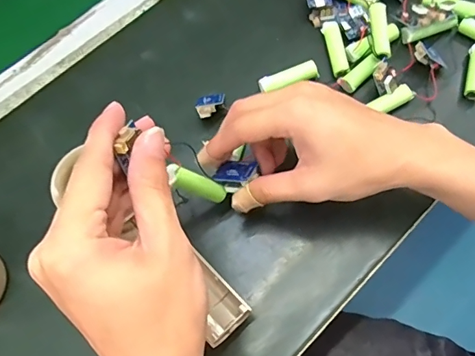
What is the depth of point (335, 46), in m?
0.373
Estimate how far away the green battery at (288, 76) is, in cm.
37.5
